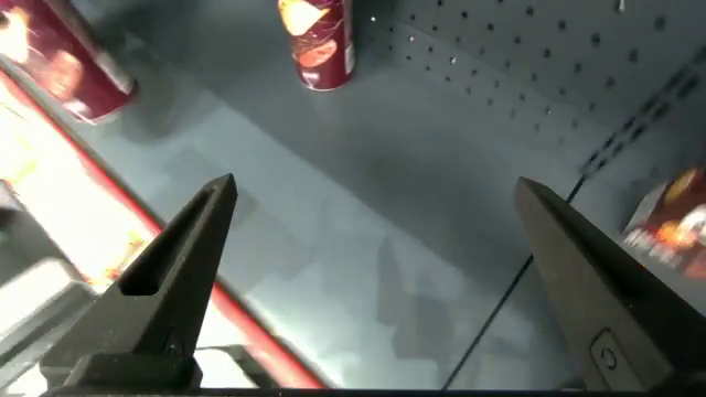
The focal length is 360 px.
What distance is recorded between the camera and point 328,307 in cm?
30.9

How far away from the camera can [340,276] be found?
320 millimetres

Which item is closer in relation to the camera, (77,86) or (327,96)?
(77,86)

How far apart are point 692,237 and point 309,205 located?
30.3cm

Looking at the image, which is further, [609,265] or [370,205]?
[370,205]

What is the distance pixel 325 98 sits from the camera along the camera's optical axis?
39.7cm

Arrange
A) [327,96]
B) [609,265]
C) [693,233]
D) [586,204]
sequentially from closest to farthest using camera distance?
1. [609,265]
2. [693,233]
3. [586,204]
4. [327,96]

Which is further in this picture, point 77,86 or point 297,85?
point 297,85

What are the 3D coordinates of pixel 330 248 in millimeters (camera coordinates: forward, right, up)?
(331, -19, -47)

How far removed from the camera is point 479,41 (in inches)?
12.37

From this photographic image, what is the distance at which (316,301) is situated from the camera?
12.27 inches

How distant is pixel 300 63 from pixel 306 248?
0.191 meters

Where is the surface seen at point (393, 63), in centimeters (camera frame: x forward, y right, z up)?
(40.8, 4.8, 15.3)

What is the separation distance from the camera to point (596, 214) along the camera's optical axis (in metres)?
0.324

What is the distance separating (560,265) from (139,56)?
1.659ft

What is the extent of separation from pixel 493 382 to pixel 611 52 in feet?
0.836

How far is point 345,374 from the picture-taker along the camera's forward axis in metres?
0.285

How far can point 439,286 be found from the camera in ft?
1.018

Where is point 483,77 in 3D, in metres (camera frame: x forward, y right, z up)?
(0.339, 0.126, 0.114)

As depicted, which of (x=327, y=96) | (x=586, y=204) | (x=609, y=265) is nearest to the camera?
(x=609, y=265)

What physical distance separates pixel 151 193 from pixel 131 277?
0.320m

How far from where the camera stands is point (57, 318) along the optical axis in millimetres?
448

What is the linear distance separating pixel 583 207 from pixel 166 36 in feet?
1.679
